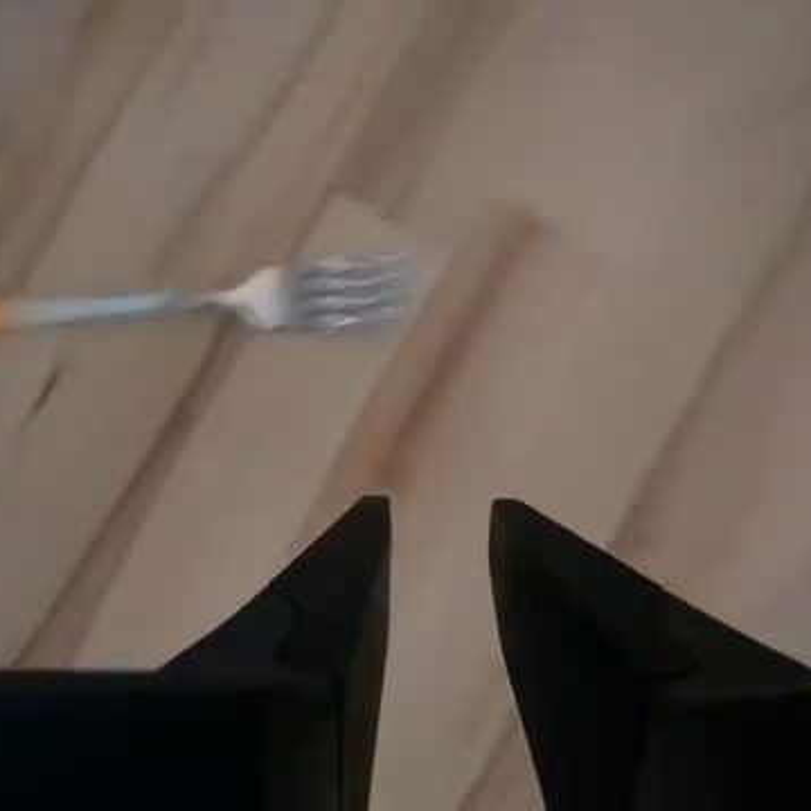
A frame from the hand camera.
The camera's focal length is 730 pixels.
### Looking at the image, how far left or right of the fingertips is the orange-handled fork at pixel [134, 305]? Give it in cm. No need to be exact. Tell me briefly.
9 centimeters left, approximately.

### How far is the orange-handled fork at pixel [134, 305] in front of your fingers, counting only the gripper's forward direction? Give it in cm. No need to be exact. Tell me briefly.
13 centimeters more.

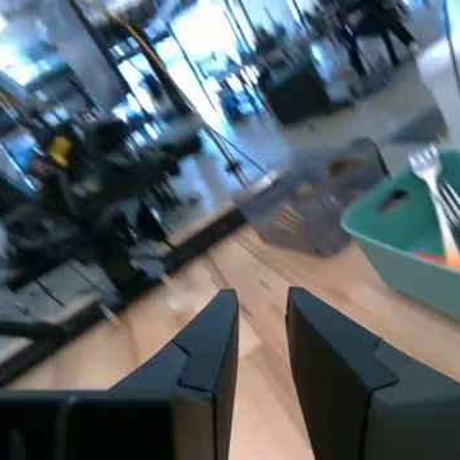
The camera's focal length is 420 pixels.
### Looking at the image, how far left or right of the fingertips is the orange-handled forks at pixel [449, 211]? Give it in cm. No need to be exact. Tell me briefly.
21 centimeters right, approximately.

### How far is the orange-handled forks at pixel [449, 211] in front of your fingers, counting only the gripper's forward direction? Give it in cm. No need to be exact. Tell me briefly.
29 centimeters more.

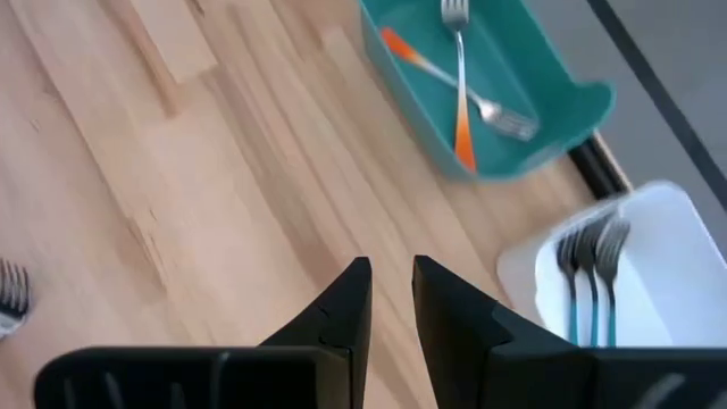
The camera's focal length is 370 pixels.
### Looking at the image, how far left or right of the fingertips is the white bin at pixel [670, 243]? Give it in cm. No need to be exact. Tell me briefly.
24 centimeters right, approximately.

### How far is the white bin at pixel [670, 243] in front of your fingers, counting only the gripper's forward direction? Give it in cm. No need to be exact. Tell me briefly.
18 centimeters more.

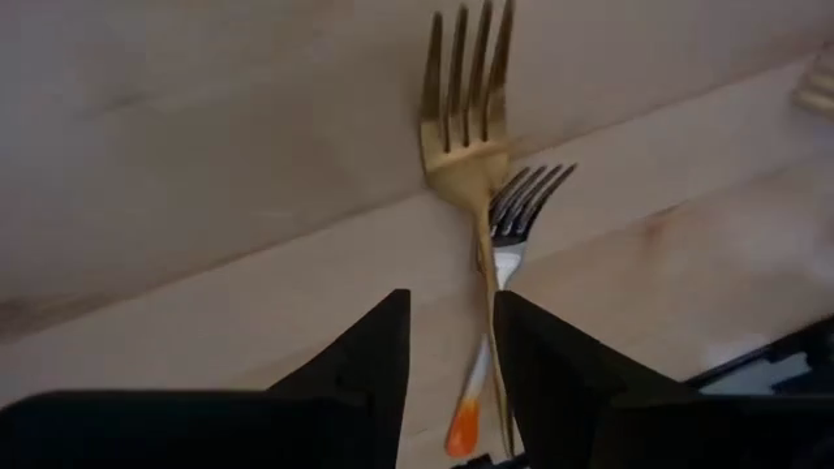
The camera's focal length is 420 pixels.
### How far is the orange handle at pixel [464, 427] in front of your fingers, counting only the gripper's forward direction? Give it in cm. No need to be exact. Tell me briefly.
7 centimeters more.

